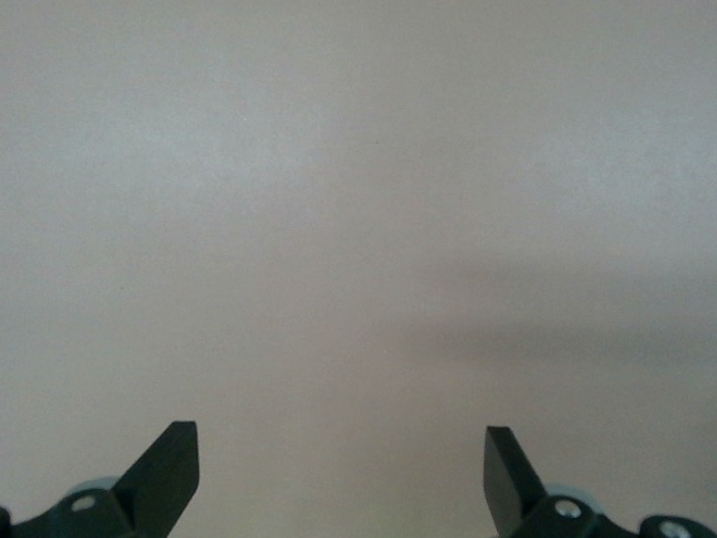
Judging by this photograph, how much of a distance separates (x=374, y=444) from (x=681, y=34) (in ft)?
2.19

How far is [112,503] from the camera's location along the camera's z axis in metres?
0.11

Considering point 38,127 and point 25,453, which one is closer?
point 38,127

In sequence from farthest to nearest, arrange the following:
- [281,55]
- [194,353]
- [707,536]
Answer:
[194,353], [281,55], [707,536]

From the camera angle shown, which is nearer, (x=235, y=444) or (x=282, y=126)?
(x=282, y=126)

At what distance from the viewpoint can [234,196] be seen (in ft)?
2.08

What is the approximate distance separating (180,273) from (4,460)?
0.36 metres

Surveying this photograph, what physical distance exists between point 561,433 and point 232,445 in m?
0.46

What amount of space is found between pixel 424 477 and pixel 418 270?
0.29 metres

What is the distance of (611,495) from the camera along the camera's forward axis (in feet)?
2.21

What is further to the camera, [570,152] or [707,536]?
[570,152]

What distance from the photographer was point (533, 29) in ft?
1.99

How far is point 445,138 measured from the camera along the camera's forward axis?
0.62 metres

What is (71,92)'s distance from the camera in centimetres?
61.8

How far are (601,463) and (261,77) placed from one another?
2.279 feet

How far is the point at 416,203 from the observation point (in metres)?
0.63

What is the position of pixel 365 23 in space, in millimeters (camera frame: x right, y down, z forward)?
(9, -307, 607)

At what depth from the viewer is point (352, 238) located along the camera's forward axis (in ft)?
2.09

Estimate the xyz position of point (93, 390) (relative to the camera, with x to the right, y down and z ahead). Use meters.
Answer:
(-0.356, 0.163, 0.662)

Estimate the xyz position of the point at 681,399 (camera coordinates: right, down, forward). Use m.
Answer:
(0.449, 0.181, 0.659)

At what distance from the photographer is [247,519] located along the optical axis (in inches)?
26.87

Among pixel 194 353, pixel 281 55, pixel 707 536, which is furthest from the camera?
pixel 194 353

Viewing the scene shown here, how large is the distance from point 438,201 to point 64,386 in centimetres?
55.6
